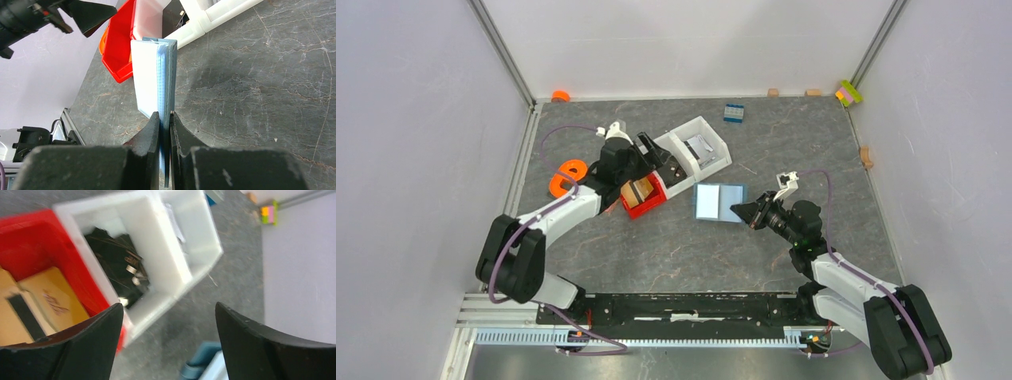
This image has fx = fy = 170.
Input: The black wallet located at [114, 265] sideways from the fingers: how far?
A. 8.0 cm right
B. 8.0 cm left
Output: B
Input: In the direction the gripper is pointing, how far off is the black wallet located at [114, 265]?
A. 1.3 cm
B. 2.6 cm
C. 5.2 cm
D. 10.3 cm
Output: D
